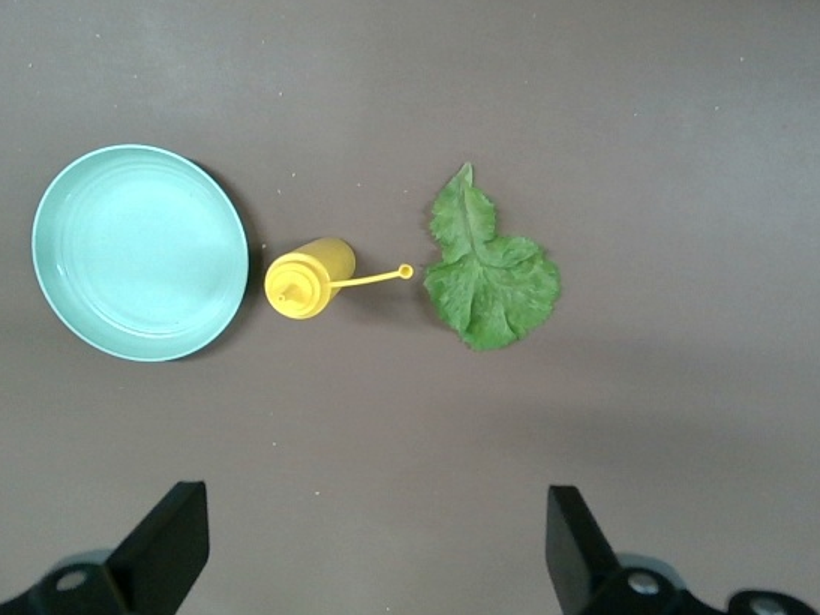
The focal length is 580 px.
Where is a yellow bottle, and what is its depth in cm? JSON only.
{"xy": [305, 278], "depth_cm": 39.5}
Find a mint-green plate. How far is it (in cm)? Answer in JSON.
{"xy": [138, 239], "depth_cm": 54.0}
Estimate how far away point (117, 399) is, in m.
0.575
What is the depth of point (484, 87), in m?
0.515
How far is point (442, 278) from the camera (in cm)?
52.8
